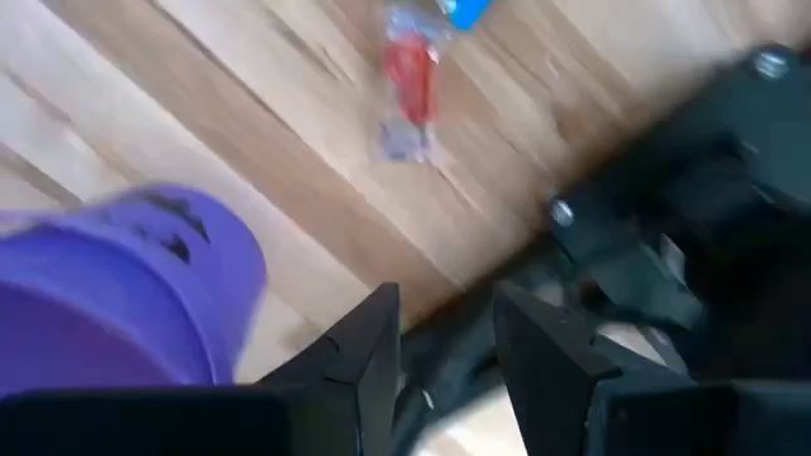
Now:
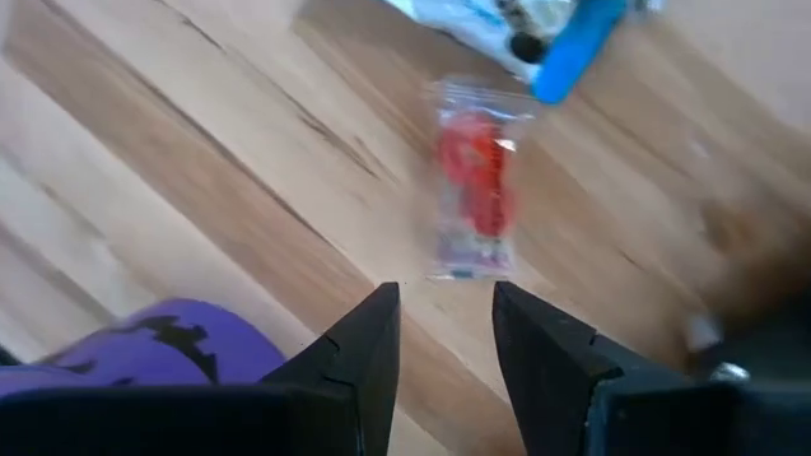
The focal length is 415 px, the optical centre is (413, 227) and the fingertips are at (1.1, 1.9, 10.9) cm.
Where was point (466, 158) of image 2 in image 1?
[405, 66]
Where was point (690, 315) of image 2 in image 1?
[547, 187]
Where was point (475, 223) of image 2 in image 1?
[409, 116]
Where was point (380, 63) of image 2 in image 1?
out of view
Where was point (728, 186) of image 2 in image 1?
[568, 94]
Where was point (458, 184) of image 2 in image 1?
[399, 85]
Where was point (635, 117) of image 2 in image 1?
[516, 44]
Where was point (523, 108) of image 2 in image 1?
[445, 32]
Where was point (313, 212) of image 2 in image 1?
[281, 104]
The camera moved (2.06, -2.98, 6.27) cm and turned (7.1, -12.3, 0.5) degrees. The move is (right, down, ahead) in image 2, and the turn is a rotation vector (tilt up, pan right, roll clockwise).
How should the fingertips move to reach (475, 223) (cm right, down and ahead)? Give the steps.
Match in image 1: (409, 116)
Lens distortion: small
Corrected for the turn = (409, 116) rotated by (-7.1, 12.3, -0.5) degrees = (498, 168)
Parallax in y = 168 - 223 = -55 px
Pixels from centre = 168 - 227 = -59 px
Depth = (focal length · move down - pixels from centre · move ahead) / parallax = (415 · (-2.98) - (-59) · 6.27) / (-55) = (-1236.7 - (-369.93)) / (-55) = -866.77 / (-55) = 15.8 cm
Right of the camera = (x - centre x) · depth / focal length = (475 - 413) · 15.8 / 415 = 2.4 cm
Down from the camera = (y - centre y) · depth / focal length = (223 - 227) · 15.8 / 415 = -0.2 cm
From the fingertips = (right, down, depth) - fingertips = (2.4, -0.2, 15.8) - (1.1, 1.9, 10.9) = (1.3, -2.1, 4.9) cm
Would closing now pinch that exact spot? no
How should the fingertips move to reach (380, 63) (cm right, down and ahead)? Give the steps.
Match in image 1: out of view, so can't triangulate
Depth ≈ 14.6 cm
Right of the camera = (x - centre x) · depth / focal length = (380 - 413) · 14.6 / 415 = -1.2 cm
Down from the camera = (y - centre y) · depth / focal length = (63 - 227) · 14.6 / 415 = -5.8 cm
From the fingertips = (right, down, depth) - fingertips = (-1.2, -5.8, 14.6) - (1.1, 1.9, 10.9) = (-2.3, -7.7, 3.7) cm
Would closing now pinch that exact spot? no
